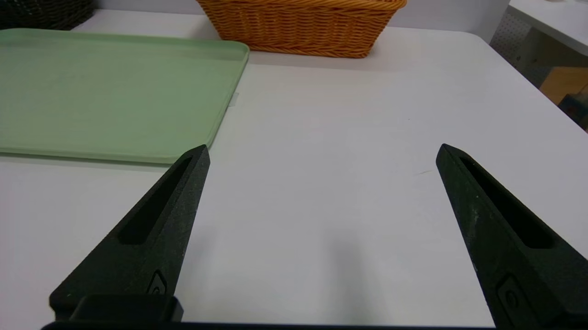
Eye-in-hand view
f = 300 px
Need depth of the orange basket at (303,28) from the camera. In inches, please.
16.1 in
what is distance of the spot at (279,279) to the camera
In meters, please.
0.191 m
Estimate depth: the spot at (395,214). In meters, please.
0.233 m
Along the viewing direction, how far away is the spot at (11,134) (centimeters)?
28.5 cm
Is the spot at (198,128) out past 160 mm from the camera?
yes
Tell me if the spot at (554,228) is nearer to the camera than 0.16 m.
no
